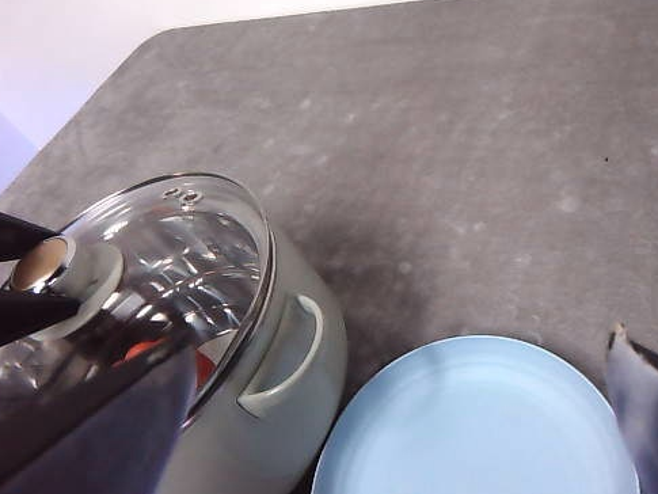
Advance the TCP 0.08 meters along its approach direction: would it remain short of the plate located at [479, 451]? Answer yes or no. Yes.
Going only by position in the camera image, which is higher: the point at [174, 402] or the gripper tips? The gripper tips.
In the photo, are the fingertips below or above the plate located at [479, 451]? Above.
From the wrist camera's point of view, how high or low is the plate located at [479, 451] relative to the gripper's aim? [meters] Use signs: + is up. -0.207
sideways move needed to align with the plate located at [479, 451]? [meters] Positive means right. 0.051
